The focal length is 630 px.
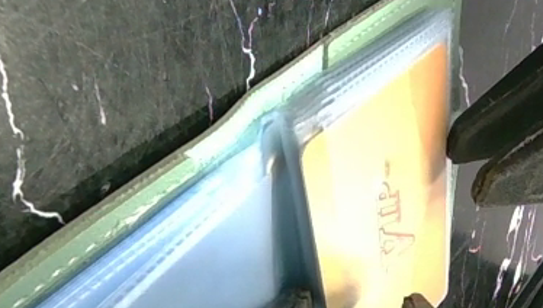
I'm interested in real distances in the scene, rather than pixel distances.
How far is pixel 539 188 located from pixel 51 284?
116 mm

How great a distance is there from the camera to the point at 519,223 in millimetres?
331

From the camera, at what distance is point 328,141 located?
0.124m

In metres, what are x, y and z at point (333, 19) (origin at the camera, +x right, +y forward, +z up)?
(0.014, 0.137, 0.028)

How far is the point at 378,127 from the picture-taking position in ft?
0.443

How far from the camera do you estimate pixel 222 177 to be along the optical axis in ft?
0.367

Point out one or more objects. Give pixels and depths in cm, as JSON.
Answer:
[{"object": "pocket", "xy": [385, 215], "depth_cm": 14.6}]

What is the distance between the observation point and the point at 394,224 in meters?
0.150

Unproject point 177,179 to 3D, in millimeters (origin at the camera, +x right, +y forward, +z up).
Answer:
(-15, 107, -4)

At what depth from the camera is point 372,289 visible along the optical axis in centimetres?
15.2

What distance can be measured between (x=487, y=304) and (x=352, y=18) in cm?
23.3

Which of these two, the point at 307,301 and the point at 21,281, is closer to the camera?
the point at 21,281

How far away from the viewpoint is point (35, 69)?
0.282 ft

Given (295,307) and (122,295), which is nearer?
(122,295)

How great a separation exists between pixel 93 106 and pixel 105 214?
0.052ft

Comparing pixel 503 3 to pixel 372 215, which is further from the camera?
pixel 503 3

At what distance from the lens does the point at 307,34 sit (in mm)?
130
